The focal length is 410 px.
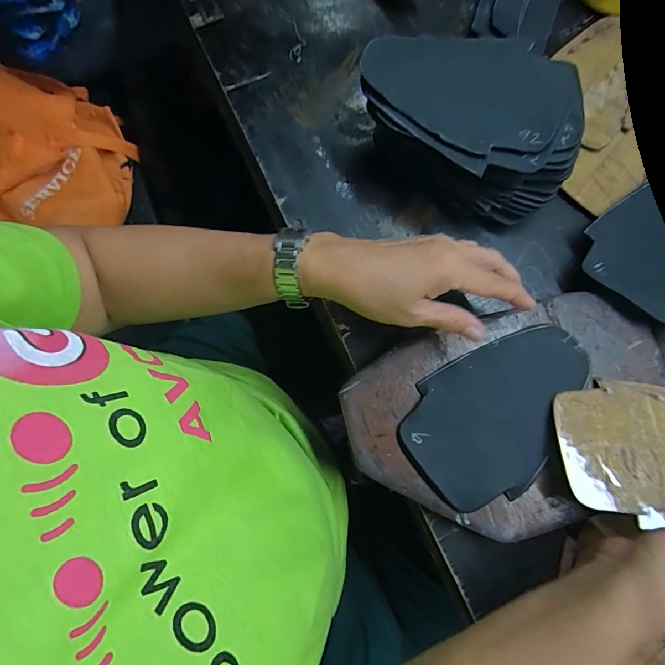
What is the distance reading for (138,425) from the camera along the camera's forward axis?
20.3 centimetres

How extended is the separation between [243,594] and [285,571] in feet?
0.11

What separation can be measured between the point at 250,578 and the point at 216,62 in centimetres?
45.3

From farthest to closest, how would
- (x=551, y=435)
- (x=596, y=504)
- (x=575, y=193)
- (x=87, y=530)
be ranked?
(x=575, y=193) → (x=551, y=435) → (x=596, y=504) → (x=87, y=530)

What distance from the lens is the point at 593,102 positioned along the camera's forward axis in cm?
40.3

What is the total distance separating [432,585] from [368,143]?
44.2 centimetres

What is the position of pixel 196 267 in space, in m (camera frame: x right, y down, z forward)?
(-0.101, -0.048, 0.299)

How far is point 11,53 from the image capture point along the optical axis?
0.57 meters

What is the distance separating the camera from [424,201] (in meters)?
0.38

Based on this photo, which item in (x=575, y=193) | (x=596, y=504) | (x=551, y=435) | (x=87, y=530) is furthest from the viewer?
(x=575, y=193)

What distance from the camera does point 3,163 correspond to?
1.791 ft

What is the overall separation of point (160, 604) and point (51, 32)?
71.5 cm

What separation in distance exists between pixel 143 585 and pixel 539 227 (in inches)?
16.06

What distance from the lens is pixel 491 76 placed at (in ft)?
1.04

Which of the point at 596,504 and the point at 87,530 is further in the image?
the point at 596,504

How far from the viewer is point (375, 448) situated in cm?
32.2

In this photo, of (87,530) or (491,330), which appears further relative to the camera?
(491,330)

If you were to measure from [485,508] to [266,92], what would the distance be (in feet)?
1.40

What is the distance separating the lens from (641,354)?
0.34 m

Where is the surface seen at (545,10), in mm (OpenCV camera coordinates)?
(220, -333, 420)

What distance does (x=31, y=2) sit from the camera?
1.721 feet

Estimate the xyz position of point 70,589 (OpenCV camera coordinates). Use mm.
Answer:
(-100, 98, 155)

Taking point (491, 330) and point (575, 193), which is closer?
point (491, 330)
